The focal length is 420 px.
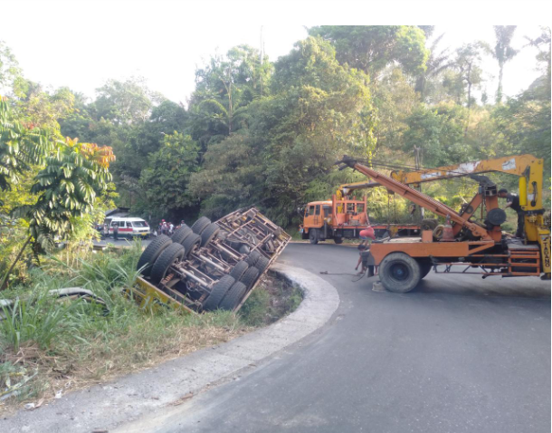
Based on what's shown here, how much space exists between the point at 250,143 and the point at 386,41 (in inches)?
530

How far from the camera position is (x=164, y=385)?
4.73 metres

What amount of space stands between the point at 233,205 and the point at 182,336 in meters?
25.6

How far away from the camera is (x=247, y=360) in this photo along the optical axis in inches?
219

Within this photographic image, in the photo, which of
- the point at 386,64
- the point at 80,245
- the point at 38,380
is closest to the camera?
the point at 38,380

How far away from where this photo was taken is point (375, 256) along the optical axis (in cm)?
1062

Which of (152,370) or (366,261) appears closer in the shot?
(152,370)

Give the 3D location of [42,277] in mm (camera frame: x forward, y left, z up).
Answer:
(8352, 4641, -1217)

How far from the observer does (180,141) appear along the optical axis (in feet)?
123

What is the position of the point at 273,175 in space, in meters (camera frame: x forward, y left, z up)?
(28.02, 0.15, 2.75)

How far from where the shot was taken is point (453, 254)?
384 inches

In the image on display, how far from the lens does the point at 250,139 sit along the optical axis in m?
30.8

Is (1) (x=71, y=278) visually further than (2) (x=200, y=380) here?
Yes

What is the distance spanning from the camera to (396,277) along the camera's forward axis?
10.4 metres

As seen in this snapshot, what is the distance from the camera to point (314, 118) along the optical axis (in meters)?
27.0

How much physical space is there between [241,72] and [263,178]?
16.1m

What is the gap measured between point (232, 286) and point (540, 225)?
22.4 ft

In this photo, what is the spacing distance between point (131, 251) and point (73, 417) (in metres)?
7.00

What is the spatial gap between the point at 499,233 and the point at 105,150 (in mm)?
9042

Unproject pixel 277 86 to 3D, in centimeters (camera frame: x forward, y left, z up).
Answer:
(3123, -10, 967)

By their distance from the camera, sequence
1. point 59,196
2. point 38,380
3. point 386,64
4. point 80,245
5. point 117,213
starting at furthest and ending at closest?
point 117,213 > point 386,64 > point 80,245 > point 59,196 > point 38,380

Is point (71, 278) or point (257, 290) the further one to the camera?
point (257, 290)

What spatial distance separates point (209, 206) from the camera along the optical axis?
32875 millimetres
